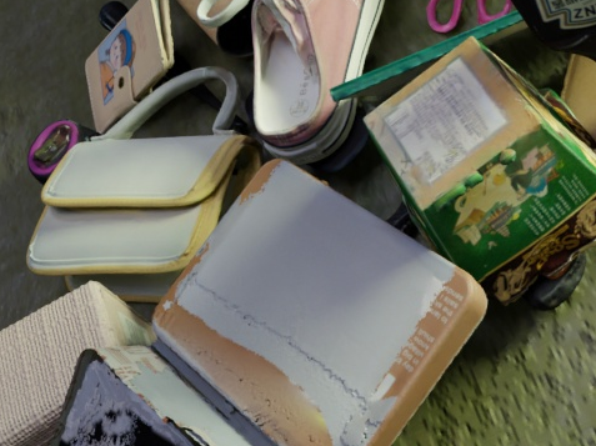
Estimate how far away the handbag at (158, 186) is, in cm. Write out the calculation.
Endpoints: (226, 68), (69, 288)
Real size ≈ 19.6 cm
Size in the image = sqrt((226 - 69)^2 + (288 - 68)^2) = 270 px
Focal length ≈ 1150 px
Depth = focal length * real size / size in the image = 1150 * 19.6 / 270 = 83.5 cm
